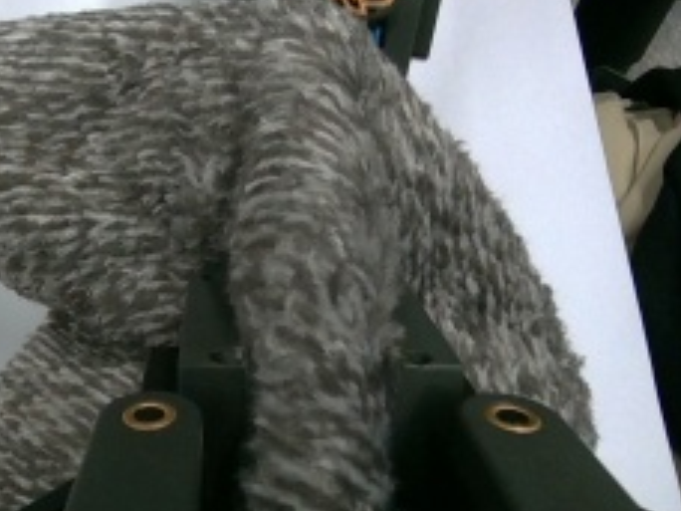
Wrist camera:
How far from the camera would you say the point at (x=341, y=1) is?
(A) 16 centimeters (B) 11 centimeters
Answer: (A) 16 centimeters
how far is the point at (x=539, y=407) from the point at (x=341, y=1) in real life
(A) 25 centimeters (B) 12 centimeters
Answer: (B) 12 centimeters
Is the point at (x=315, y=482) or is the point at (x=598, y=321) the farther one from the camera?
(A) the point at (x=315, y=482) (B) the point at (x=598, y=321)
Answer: (B) the point at (x=598, y=321)
